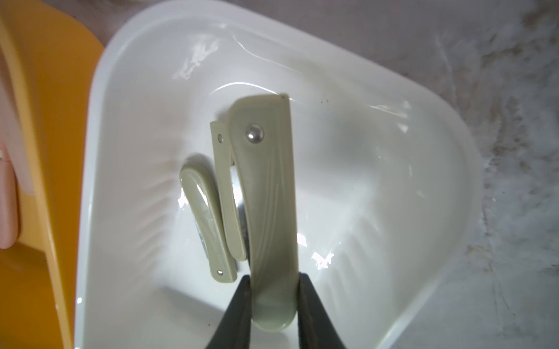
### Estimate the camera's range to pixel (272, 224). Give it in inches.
~3.0 inches

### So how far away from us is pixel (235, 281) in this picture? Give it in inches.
~7.0 inches

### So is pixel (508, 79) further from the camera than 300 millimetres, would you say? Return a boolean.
false

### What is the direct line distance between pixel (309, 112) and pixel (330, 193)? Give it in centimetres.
~5.7 centimetres

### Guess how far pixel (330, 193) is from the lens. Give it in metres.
~0.146 metres

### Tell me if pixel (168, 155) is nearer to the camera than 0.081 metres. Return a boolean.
false

